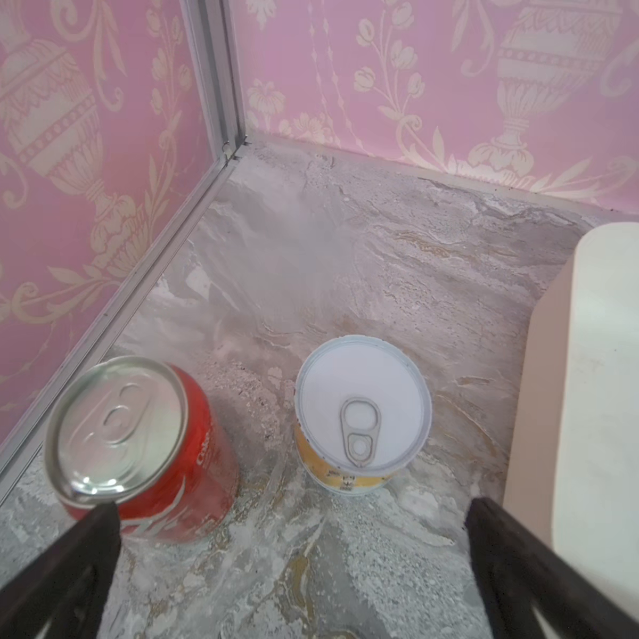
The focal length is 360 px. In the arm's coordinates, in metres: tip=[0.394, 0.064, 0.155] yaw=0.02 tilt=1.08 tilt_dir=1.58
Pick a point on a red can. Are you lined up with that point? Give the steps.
Red can: at (137, 442)
Going straight down, the gripper lands at: (291, 551)
Gap right in the picture ~ -0.058 m
Gap up in the picture ~ 0.026 m
Picture right, in the arm's axes = (cos(yaw), sin(yaw)) = (cos(0.02), sin(0.02)) = (1.000, 0.020)
Picture up, in the arm's axes = (-sin(yaw), cos(yaw)) = (-0.020, 1.000)
Move = gap right * picture right + gap up * picture up = -0.058 * (1.000, 0.020) + 0.026 * (-0.020, 1.000) = (-0.059, 0.025) m
New position = tip + move = (0.394, 0.064) + (-0.059, 0.025) = (0.335, 0.089) m
Distance to move = sqrt((-0.059)**2 + 0.025**2) = 0.064 m
Lined up (within 0.02 m)? 0.064 >= 0.02, so no
